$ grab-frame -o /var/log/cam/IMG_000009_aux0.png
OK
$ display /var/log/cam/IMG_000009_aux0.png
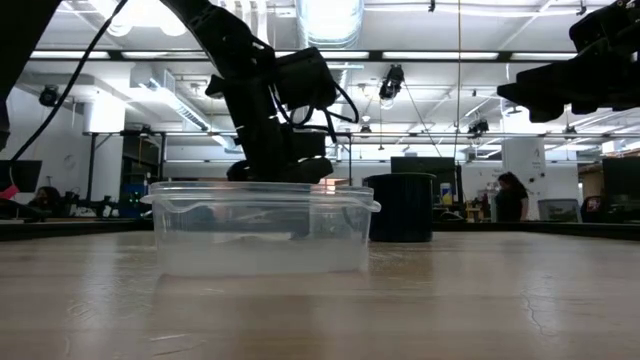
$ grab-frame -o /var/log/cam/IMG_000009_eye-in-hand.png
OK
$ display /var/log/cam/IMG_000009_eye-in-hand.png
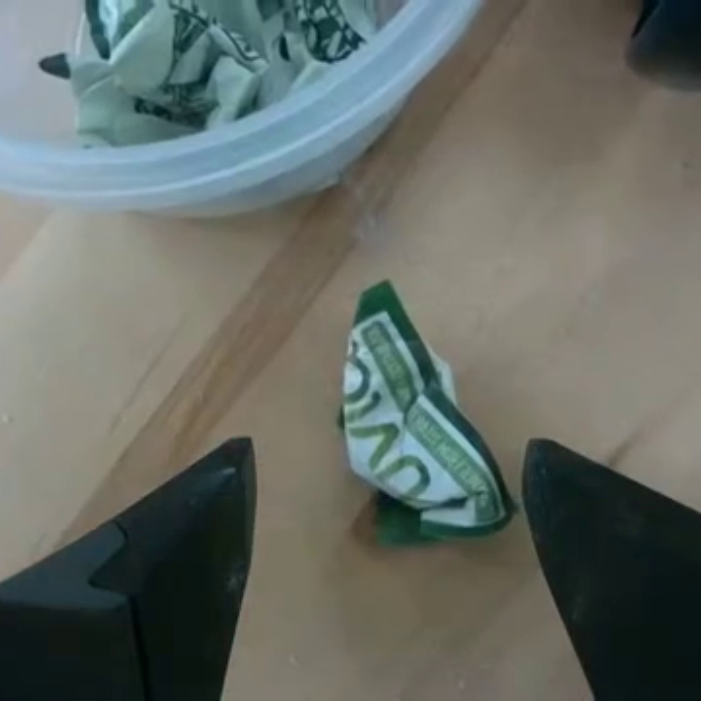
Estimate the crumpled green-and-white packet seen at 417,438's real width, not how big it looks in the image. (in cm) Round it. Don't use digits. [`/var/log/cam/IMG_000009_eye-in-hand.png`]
two centimetres
